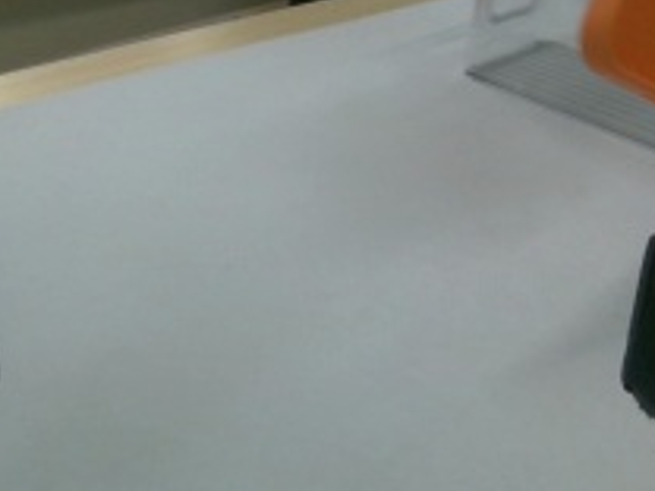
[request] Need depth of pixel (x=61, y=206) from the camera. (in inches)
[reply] 11.5 inches
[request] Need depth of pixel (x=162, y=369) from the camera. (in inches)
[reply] 8.8 inches
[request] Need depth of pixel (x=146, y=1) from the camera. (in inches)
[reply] 61.9 inches
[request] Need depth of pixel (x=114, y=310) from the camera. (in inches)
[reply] 9.6 inches
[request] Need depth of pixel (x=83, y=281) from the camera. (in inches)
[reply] 10.0 inches
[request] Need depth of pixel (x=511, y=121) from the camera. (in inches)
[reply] 15.4 inches
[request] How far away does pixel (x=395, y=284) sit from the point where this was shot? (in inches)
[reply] 10.6 inches
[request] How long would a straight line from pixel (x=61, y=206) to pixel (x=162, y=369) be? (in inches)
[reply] 4.4 inches
